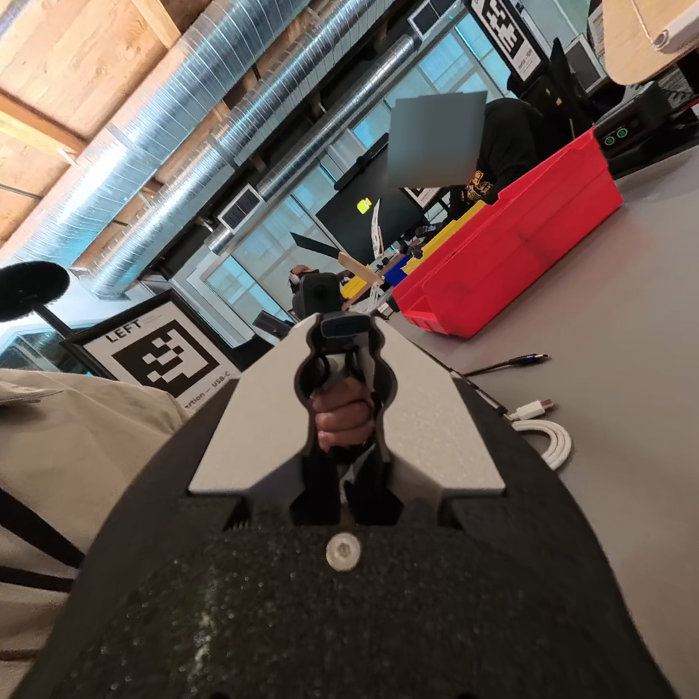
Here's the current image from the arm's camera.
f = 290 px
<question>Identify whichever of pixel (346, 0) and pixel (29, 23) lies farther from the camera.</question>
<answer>pixel (346, 0)</answer>
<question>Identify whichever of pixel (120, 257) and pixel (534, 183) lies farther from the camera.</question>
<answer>pixel (120, 257)</answer>
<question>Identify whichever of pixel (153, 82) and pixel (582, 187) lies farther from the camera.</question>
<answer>pixel (153, 82)</answer>
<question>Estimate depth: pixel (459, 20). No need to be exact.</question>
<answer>about 4.7 metres</answer>
